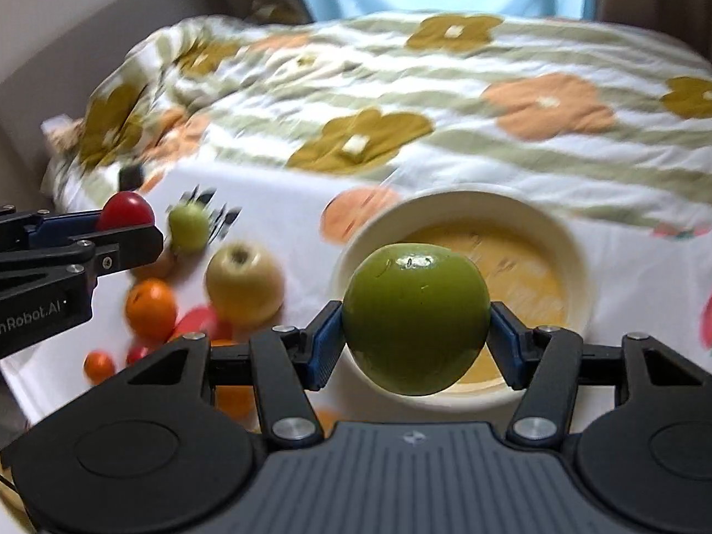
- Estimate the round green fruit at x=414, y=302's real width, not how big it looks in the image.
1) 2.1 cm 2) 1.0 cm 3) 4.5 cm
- 3)
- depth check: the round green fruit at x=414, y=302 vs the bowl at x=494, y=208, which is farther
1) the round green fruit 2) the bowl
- 2)
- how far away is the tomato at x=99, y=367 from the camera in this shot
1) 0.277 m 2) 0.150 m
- 1)
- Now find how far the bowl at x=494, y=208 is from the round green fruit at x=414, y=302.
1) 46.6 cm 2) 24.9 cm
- 2)
